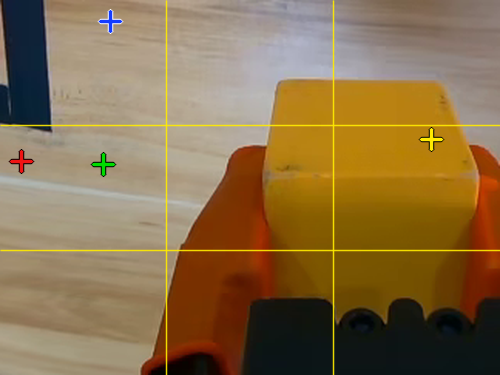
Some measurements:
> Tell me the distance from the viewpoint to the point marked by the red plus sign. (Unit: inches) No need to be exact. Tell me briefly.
Somewhere near 12 inches.
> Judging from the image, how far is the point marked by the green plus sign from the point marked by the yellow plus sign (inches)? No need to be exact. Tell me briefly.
approx 8 inches
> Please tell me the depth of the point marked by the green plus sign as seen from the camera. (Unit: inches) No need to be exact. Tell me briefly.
It's 12 inches away.
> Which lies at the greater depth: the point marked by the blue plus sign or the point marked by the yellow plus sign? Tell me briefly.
the point marked by the blue plus sign
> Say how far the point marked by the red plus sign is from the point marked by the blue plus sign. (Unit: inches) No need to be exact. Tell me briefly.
It comes to 3 inches.
